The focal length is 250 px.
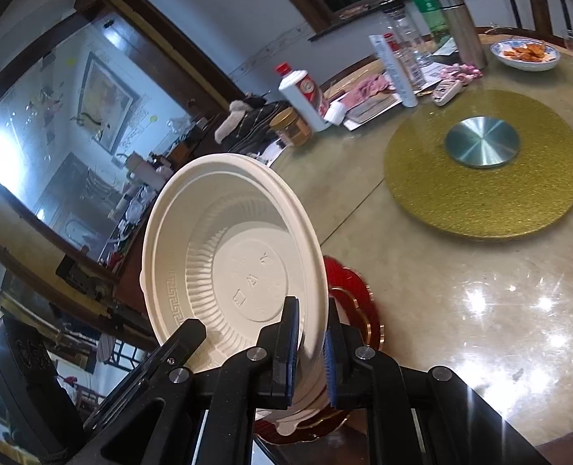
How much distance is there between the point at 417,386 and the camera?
2.48 inches

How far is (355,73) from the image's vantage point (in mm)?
747

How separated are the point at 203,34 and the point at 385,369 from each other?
2255 mm

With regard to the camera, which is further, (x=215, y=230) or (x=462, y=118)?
(x=462, y=118)

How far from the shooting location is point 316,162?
53.6 centimetres

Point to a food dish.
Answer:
(525, 54)

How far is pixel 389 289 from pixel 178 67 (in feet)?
5.714

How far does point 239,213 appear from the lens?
16.7cm

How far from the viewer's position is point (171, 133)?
139.5 cm

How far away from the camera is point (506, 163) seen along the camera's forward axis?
0.227 metres

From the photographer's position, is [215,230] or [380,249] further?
[380,249]

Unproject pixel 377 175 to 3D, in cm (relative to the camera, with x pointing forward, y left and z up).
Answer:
(39.9, -15.1, 9.6)

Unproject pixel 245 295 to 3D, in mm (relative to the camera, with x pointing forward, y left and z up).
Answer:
(169, 28, -43)

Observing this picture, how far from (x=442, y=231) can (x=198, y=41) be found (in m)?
2.200

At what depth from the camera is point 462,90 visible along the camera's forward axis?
34.0 centimetres

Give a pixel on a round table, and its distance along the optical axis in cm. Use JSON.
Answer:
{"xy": [486, 285], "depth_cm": 20.2}

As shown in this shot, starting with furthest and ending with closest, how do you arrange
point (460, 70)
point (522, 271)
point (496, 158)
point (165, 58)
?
1. point (165, 58)
2. point (460, 70)
3. point (496, 158)
4. point (522, 271)

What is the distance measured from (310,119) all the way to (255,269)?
0.485 m

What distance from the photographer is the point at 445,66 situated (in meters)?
0.417

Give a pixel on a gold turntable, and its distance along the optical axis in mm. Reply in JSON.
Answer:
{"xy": [486, 186], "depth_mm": 236}
